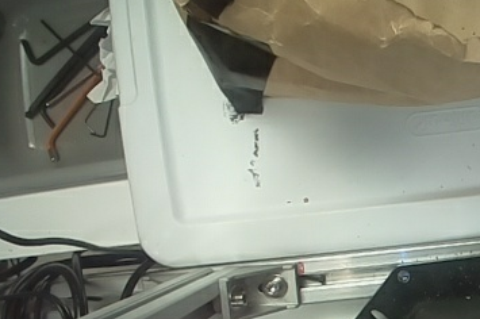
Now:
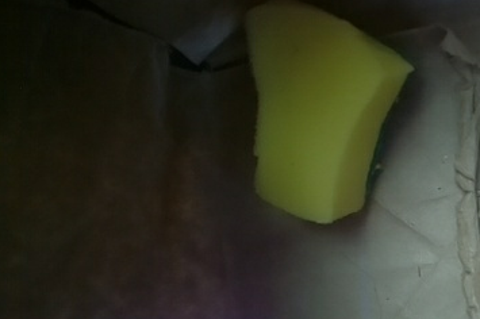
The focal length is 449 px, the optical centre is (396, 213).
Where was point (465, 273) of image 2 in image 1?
out of view
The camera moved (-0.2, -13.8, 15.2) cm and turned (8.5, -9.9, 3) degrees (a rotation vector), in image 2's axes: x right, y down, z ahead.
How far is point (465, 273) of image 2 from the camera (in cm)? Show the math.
In image 1: out of view, so can't triangulate
Estimated depth ≈ 16.0 cm
